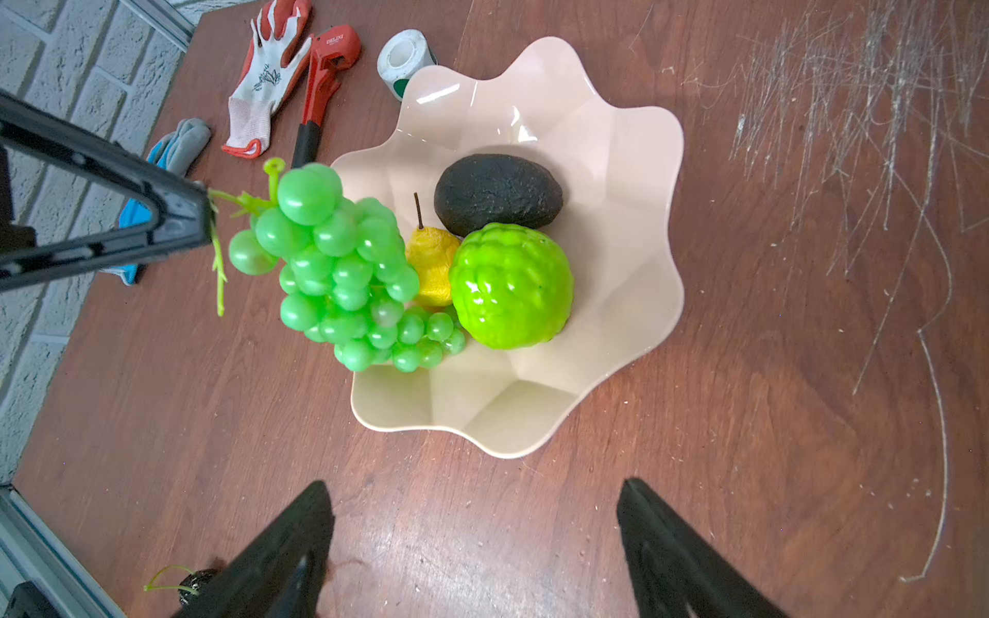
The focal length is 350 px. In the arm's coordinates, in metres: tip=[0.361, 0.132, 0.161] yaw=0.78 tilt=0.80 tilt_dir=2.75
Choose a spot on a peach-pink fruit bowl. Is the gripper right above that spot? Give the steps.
Peach-pink fruit bowl: at (621, 176)
Going straight down, the gripper lands at: (535, 453)
Error right in the image ~ 0.056 m
Error up in the image ~ 0.149 m
Image right, in the arm's axes = (cos(yaw), sin(yaw)) = (cos(0.78), sin(0.78)) = (0.711, 0.703)
Image up, in the arm's axes = (-sin(yaw), cos(yaw)) = (-0.703, 0.711)
Move = error right * image right + error up * image up = 0.056 * (0.711, 0.703) + 0.149 * (-0.703, 0.711) = (-0.065, 0.145) m
Target = tip + move = (0.361, 0.132) + (-0.065, 0.145) = (0.296, 0.277) m
Length of the move = sqrt((-0.065)**2 + 0.145**2) = 0.159 m
Lined up (within 0.02 m)? 0.159 >= 0.02, so no
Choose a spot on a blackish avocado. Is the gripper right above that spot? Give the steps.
Blackish avocado: at (498, 195)
Going straight down, the gripper lands at: (535, 453)
Error right in the image ~ -0.019 m
Error up in the image ~ 0.144 m
Image right, in the arm's axes = (cos(yaw), sin(yaw)) = (cos(0.78), sin(0.78)) = (0.711, 0.703)
Image up, in the arm's axes = (-sin(yaw), cos(yaw)) = (-0.703, 0.711)
Move = error right * image right + error up * image up = -0.019 * (0.711, 0.703) + 0.144 * (-0.703, 0.711) = (-0.115, 0.089) m
Target = tip + move = (0.361, 0.132) + (-0.115, 0.089) = (0.246, 0.221) m
Length of the move = sqrt((-0.115)**2 + 0.089**2) = 0.145 m
Lined up (within 0.02 m)? 0.145 >= 0.02, so no
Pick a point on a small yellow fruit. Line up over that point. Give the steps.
Small yellow fruit: at (434, 261)
Going straight down, the gripper lands at: (535, 453)
Error right in the image ~ -0.064 m
Error up in the image ~ 0.107 m
Image right, in the arm's axes = (cos(yaw), sin(yaw)) = (cos(0.78), sin(0.78)) = (0.711, 0.703)
Image up, in the arm's axes = (-sin(yaw), cos(yaw)) = (-0.703, 0.711)
Move = error right * image right + error up * image up = -0.064 * (0.711, 0.703) + 0.107 * (-0.703, 0.711) = (-0.121, 0.031) m
Target = tip + move = (0.361, 0.132) + (-0.121, 0.031) = (0.240, 0.163) m
Length of the move = sqrt((-0.121)**2 + 0.031**2) = 0.125 m
Lined up to begin with (within 0.02 m)? 0.125 >= 0.02, so no
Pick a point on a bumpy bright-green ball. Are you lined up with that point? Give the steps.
Bumpy bright-green ball: at (511, 286)
Going straight down, the gripper lands at: (535, 453)
Error right in the image ~ -0.007 m
Error up in the image ~ 0.079 m
Image right, in the arm's axes = (cos(yaw), sin(yaw)) = (cos(0.78), sin(0.78)) = (0.711, 0.703)
Image up, in the arm's axes = (-sin(yaw), cos(yaw)) = (-0.703, 0.711)
Move = error right * image right + error up * image up = -0.007 * (0.711, 0.703) + 0.079 * (-0.703, 0.711) = (-0.061, 0.051) m
Target = tip + move = (0.361, 0.132) + (-0.061, 0.051) = (0.300, 0.183) m
Length of the move = sqrt((-0.061)**2 + 0.051**2) = 0.080 m
Lined up (within 0.02 m)? 0.080 >= 0.02, so no
